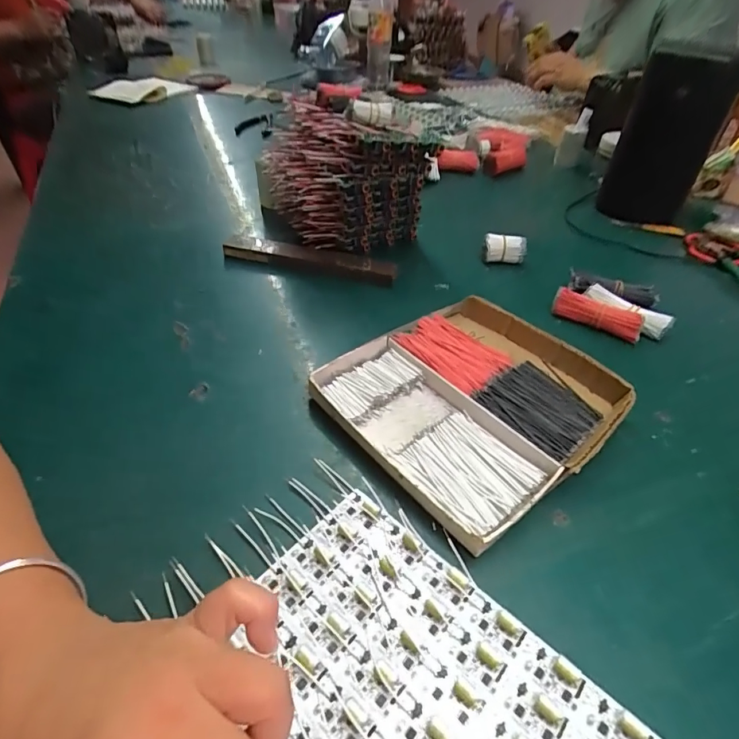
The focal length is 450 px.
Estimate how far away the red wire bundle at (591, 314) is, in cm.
47.8
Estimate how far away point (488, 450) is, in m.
0.36
